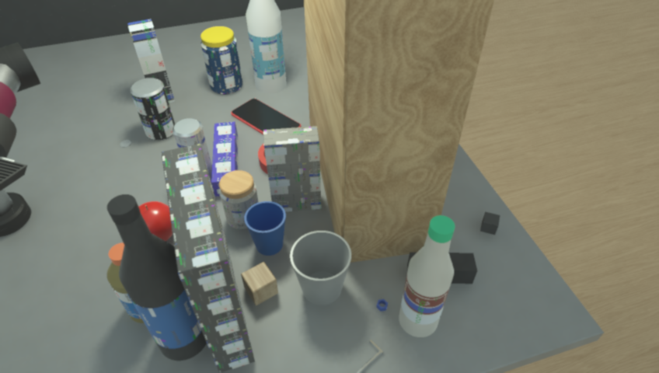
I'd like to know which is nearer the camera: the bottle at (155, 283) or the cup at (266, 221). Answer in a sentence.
Looking at the bottle at (155, 283) and the cup at (266, 221), what sits nearer the lens is the bottle.
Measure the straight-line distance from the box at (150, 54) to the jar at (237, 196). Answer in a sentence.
The jar at (237, 196) lies at a distance from the box at (150, 54) of about 452 mm.
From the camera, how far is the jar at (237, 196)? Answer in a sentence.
The jar at (237, 196) has a depth from the camera of 812 mm.
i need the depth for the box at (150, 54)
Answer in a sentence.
In camera coordinates, the box at (150, 54) has a depth of 1048 mm.
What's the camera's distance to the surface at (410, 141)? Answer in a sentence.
By my estimate, the surface at (410, 141) is 646 mm from the camera.
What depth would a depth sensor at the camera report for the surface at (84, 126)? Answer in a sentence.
The depth of the surface at (84, 126) is 1086 mm.
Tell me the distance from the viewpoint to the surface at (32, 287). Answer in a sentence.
In this image, the depth of the surface at (32, 287) is roughly 793 mm.
